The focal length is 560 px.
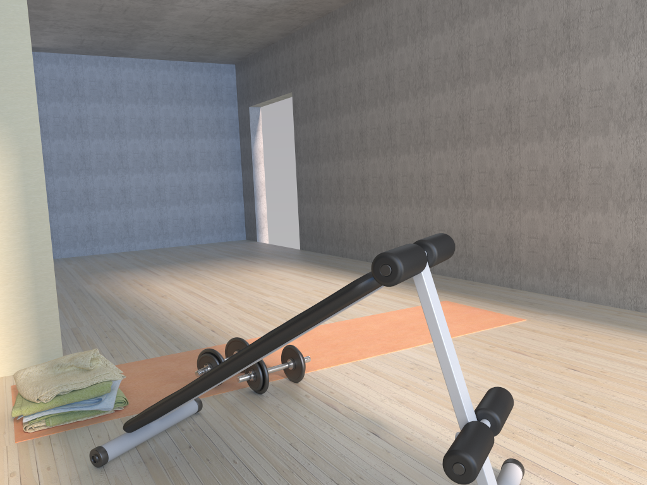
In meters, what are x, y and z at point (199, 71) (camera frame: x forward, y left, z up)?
(8.52, 1.88, 2.61)

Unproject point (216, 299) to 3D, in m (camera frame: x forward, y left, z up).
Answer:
(4.52, 0.86, -0.46)

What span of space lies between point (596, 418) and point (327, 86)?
514cm

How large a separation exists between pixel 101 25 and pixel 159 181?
8.27 feet

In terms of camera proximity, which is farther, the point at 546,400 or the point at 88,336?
the point at 88,336

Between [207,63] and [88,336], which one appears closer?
[88,336]

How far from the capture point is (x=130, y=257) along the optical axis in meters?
7.42

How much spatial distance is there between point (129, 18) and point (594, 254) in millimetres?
5257

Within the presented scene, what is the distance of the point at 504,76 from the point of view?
4261 mm

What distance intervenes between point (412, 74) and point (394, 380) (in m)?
3.45

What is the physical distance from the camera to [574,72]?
3.76 metres

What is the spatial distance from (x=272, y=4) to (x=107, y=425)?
4.89 metres

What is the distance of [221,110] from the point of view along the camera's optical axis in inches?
344

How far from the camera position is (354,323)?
3569 millimetres

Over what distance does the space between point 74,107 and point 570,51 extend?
21.1ft

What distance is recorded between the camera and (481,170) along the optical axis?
4.56m

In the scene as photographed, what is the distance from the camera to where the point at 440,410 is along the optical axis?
220cm

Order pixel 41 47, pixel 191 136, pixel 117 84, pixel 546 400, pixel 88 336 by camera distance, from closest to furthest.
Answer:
pixel 546 400, pixel 88 336, pixel 41 47, pixel 117 84, pixel 191 136

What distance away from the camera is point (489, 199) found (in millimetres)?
4504

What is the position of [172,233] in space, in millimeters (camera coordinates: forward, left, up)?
(8492, 2293, 139)

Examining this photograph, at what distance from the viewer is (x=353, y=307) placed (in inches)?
157

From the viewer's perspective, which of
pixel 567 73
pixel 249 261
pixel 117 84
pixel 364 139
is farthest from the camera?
pixel 117 84

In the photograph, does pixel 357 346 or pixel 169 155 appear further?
pixel 169 155
